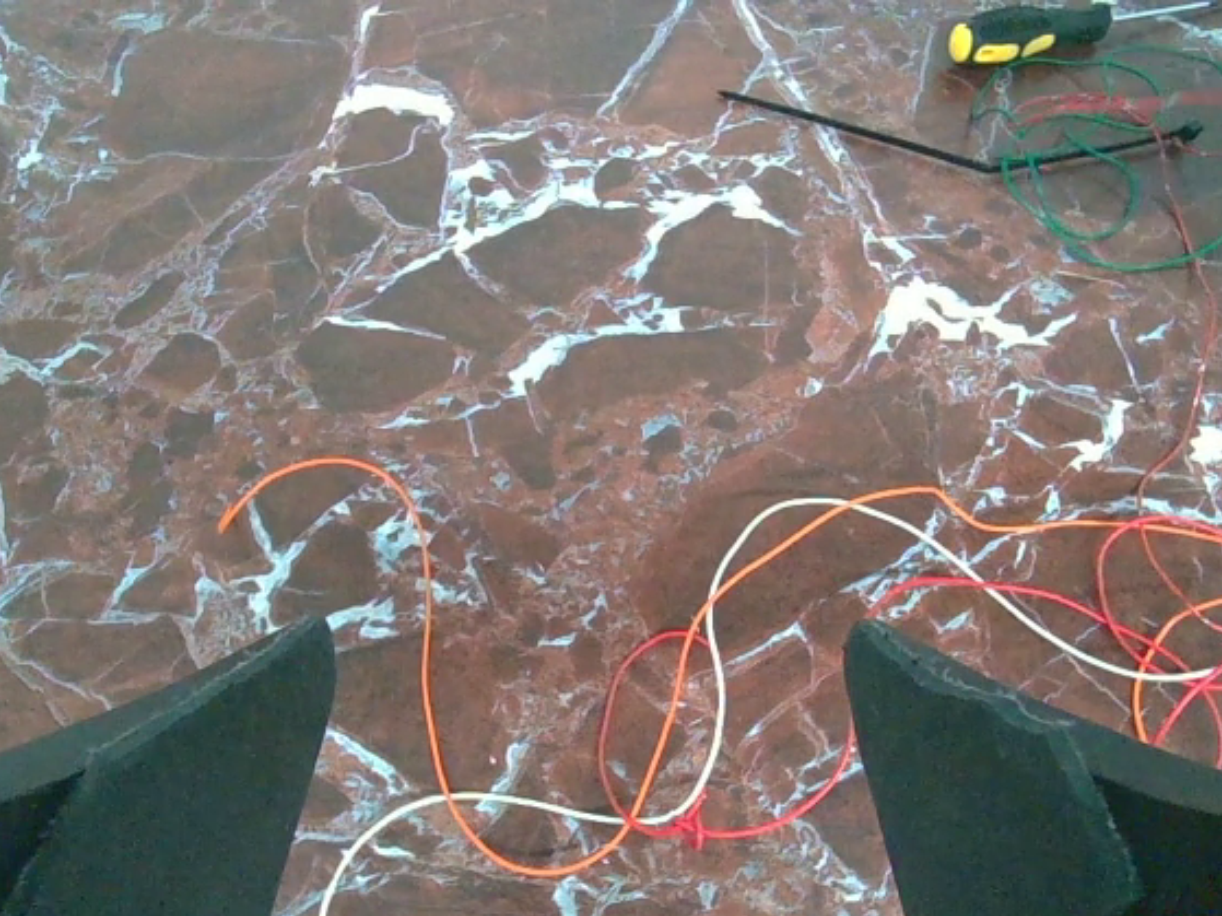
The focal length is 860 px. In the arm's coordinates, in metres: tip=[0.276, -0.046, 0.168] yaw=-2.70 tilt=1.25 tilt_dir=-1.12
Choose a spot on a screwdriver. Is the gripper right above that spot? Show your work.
Screwdriver: at (1004, 33)
Going straight down, the gripper lands at: (591, 753)
Gap right in the picture ≈ 0.206 m
Gap up in the picture ≈ 0.342 m
Picture right, in the arm's axes = (cos(yaw), sin(yaw)) = (cos(-2.70), sin(-2.70)) = (-0.904, -0.427)
Picture up, in the arm's axes = (-sin(yaw), cos(yaw)) = (0.427, -0.904)
Move = gap right × picture right + gap up × picture up = 0.206 × (-0.904, -0.427) + 0.342 × (0.427, -0.904) = (-0.040, -0.397) m
Goal = tip + move = (0.276, -0.046) + (-0.040, -0.397) = (0.236, -0.443) m
Length of the move = √((-0.040)² + (-0.397)²) = 0.399 m
Lined up (within 0.02 m)? 0.399 ≥ 0.02, so no
